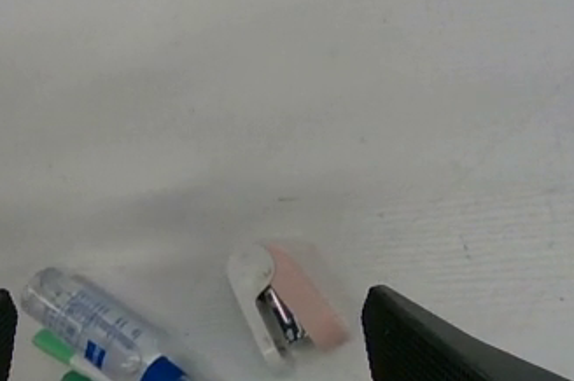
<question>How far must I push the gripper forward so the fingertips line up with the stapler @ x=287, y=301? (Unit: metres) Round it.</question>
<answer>Close to 0.10 metres.</answer>
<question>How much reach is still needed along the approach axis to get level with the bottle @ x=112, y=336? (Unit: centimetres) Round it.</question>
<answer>About 10 centimetres along the axis.</answer>
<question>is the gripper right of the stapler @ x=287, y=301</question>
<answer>No</answer>
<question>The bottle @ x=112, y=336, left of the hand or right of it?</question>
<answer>I'm going with left.</answer>
